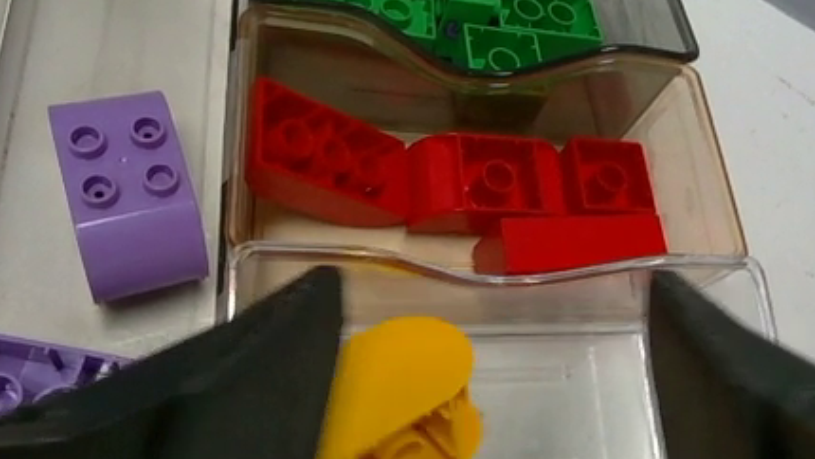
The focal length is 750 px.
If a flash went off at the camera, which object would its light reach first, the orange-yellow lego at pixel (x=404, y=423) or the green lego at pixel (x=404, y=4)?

The orange-yellow lego.

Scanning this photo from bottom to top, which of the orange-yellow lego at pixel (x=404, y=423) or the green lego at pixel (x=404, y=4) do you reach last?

The green lego.

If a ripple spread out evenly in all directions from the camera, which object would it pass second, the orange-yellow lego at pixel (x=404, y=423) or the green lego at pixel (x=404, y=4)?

The green lego.

